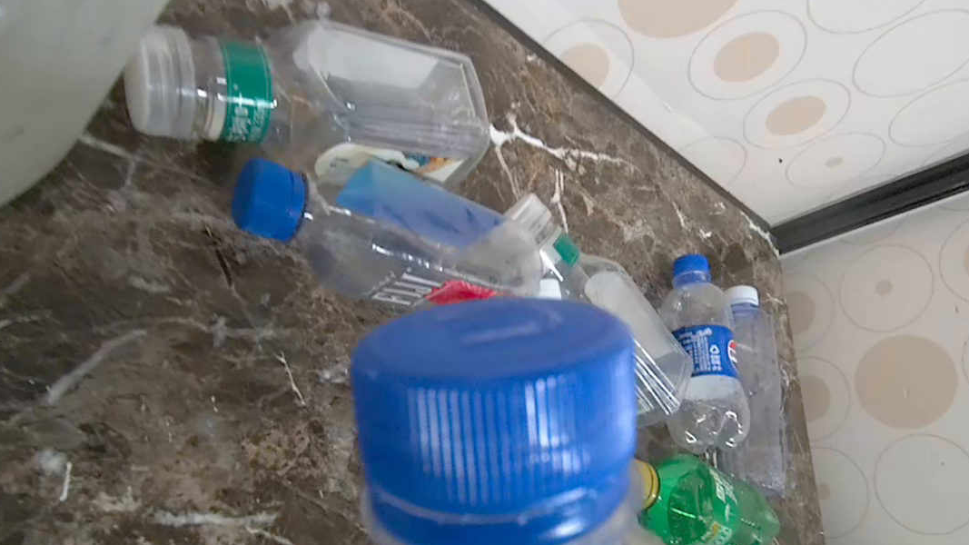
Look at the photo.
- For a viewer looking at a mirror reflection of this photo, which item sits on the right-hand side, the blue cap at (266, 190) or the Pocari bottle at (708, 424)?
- The blue cap.
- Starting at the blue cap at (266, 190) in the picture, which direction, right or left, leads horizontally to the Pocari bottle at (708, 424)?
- Right.
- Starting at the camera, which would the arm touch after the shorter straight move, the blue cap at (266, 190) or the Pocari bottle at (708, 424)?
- The blue cap.
